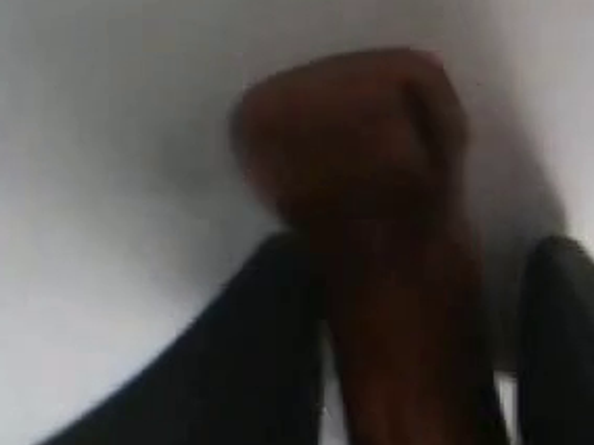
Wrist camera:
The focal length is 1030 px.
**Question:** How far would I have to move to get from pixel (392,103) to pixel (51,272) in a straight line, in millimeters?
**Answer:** 44 millimeters

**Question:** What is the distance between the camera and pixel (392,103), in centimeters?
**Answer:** 10.4 centimeters

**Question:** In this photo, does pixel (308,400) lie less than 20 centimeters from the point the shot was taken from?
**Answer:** Yes

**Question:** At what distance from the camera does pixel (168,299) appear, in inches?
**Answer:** 4.8 inches

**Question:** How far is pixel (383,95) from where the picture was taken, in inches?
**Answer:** 4.1 inches

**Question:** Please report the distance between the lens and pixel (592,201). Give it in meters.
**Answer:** 0.113 meters

